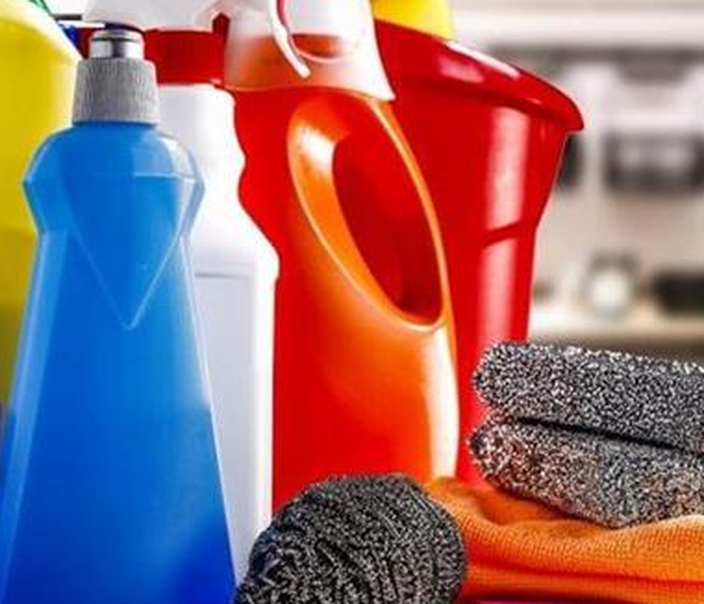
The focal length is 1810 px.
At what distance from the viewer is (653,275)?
129 inches

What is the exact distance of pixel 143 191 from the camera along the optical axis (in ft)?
2.06

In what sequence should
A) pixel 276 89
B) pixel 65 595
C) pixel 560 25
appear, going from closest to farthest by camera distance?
pixel 65 595 < pixel 276 89 < pixel 560 25

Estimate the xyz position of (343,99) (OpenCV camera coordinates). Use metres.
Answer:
(0.00, -0.09, 0.79)

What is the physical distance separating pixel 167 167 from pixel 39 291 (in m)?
0.06

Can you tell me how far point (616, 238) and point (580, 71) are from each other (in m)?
0.32

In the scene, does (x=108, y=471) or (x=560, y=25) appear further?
(x=560, y=25)

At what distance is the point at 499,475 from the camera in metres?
0.74

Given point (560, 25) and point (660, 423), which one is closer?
point (660, 423)

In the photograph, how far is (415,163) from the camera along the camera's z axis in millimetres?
840

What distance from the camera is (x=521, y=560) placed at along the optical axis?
0.69m

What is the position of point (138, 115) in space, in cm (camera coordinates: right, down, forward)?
(-8, -7, 64)

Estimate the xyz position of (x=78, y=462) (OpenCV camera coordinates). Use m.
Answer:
(-0.09, 0.05, 0.62)

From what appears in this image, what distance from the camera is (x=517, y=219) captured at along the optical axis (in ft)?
2.89

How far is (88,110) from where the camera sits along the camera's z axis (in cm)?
64

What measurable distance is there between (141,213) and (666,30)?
277 centimetres

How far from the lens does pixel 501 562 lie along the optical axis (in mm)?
691

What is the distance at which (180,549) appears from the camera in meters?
0.63

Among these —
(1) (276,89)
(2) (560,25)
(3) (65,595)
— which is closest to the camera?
(3) (65,595)

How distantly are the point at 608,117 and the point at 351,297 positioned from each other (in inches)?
103

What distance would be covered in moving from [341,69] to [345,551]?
0.25 m

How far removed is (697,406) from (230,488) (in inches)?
7.2

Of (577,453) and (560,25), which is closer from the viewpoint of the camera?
(577,453)
